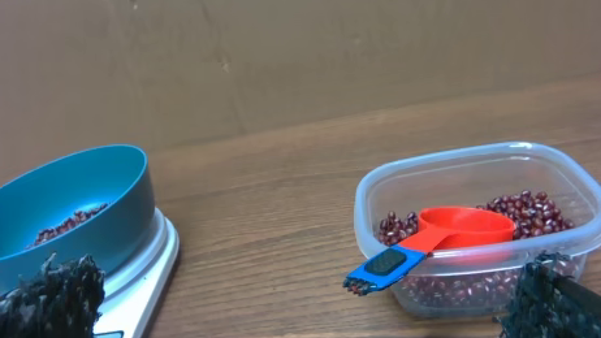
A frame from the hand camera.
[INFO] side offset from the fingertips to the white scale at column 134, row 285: Left 6.0 inches.
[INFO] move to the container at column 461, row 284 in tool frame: Right 3.6 inches, then down 4.9 inches, then forward 4.9 inches.
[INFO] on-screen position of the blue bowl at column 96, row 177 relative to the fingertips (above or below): Above.
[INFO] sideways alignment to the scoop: Right 3.6 inches.
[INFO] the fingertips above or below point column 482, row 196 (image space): Below.
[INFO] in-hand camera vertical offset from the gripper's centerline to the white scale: Down 7.8 inches.
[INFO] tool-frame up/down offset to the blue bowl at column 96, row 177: Down 6.3 inches.
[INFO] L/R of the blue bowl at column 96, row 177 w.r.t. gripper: Left.
